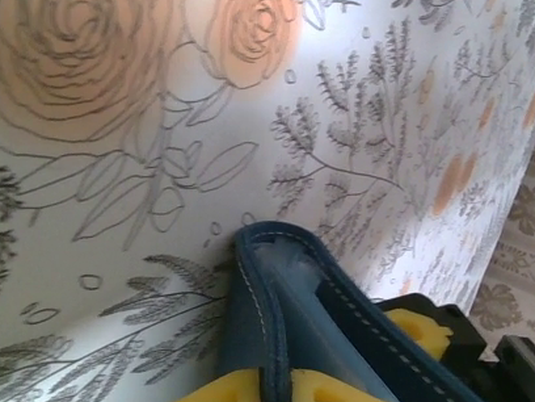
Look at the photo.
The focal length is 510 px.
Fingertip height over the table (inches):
1.4
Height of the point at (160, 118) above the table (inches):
0.0
